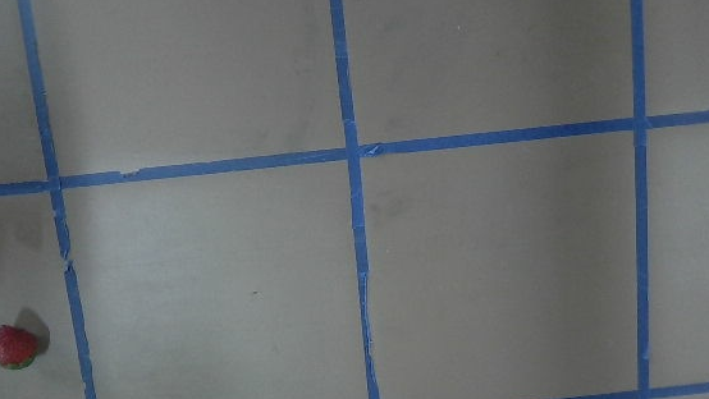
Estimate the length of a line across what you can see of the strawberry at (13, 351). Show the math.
True size ~ 3.2 cm
Endpoints: (9, 368), (19, 329)
Size in the image = sqrt((19 - 9)**2 + (368 - 329)**2) = 40 px
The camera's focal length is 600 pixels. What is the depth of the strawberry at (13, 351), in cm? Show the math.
Distance from the camera = focal length * true size / size in the image = 600 * 3.2 / 40 = 48.0 cm
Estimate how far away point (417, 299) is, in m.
0.51
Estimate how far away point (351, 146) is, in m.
0.48
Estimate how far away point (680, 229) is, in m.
0.50
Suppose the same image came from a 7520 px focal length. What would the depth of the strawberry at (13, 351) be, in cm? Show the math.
Distance from the camera = focal length * true size / size in the image = 7520 * 3.2 / 40 = 601.6 cm
